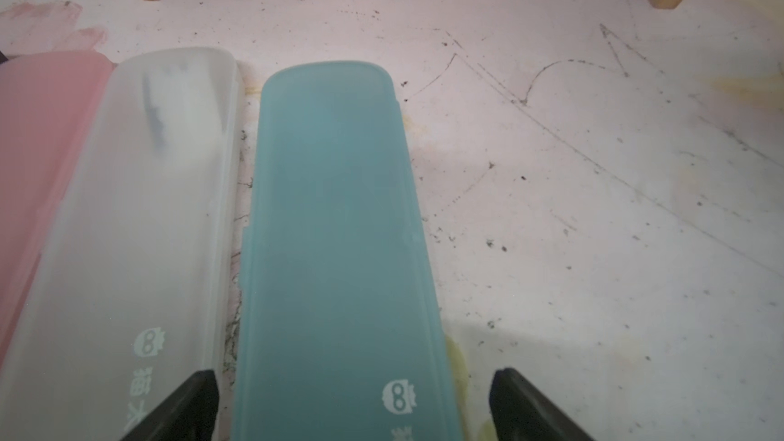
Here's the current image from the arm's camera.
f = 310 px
Do you need to move left to be aligned with the pink case at (0, 166)?

Yes.

Are the gripper fingertips closer than 40 mm to the labelled frosted case at (121, 320)?

No.

Vertical misalignment, gripper frame, to the pink case at (0, 166): how much and which way?

39 mm up.

Along the approach axis only, how far from the fingertips to the pink case at (0, 166)?

82 mm.

